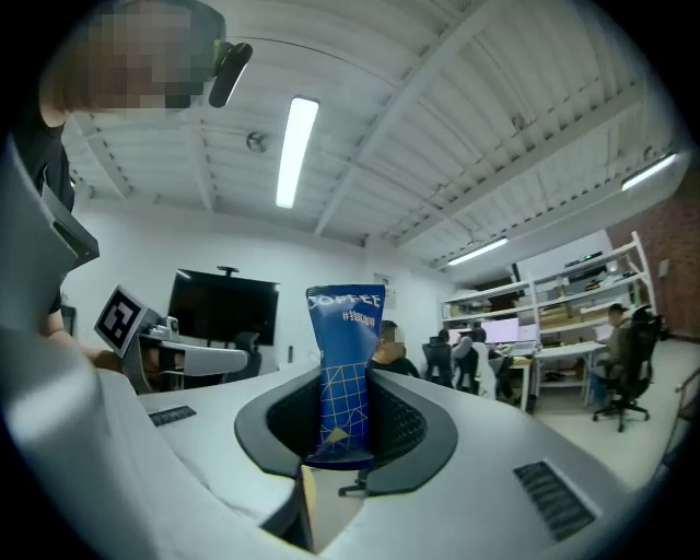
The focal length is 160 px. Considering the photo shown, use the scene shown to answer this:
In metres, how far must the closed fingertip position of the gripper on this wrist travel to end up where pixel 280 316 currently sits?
2.74

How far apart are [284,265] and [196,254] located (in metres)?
1.54

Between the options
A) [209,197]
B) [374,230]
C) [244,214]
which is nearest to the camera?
[209,197]

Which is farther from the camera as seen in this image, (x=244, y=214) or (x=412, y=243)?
(x=412, y=243)

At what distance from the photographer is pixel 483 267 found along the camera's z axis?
4.32 meters

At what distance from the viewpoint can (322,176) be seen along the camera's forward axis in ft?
7.67

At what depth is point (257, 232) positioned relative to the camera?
2821 millimetres

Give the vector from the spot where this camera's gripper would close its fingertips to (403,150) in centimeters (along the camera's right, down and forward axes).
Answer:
(81.1, -182.0, 170.9)

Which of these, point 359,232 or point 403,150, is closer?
point 403,150

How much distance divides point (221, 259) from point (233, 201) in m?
1.25

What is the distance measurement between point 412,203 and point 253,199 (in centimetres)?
302.5

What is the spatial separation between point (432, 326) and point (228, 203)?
5.70 meters

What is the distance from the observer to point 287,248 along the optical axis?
9.886ft

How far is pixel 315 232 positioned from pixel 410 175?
2.08m

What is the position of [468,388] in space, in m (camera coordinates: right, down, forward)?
(1.912, 1.644, 1.900)

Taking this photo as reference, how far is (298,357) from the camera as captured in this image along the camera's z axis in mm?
2501

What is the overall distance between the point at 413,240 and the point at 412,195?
1.39 metres

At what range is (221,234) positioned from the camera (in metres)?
2.48

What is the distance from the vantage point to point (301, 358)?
2.52 meters

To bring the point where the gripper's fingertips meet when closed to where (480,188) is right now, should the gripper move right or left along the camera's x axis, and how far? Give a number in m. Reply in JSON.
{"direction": "right", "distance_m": 2.272}

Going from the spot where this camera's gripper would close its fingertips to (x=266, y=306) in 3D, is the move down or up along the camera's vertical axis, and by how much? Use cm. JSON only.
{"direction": "down", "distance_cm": 27.9}

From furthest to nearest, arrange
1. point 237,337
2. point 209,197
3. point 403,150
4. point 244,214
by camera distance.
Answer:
point 244,214 → point 209,197 → point 403,150 → point 237,337

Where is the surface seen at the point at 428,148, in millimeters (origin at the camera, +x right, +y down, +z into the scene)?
(1135, -1784, 1716)

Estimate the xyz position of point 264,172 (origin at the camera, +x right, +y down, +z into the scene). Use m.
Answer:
(-1.245, -1.716, 2.176)

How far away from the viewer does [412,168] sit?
2078 mm

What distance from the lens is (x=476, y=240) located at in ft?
12.04

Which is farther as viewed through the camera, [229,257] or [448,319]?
[448,319]
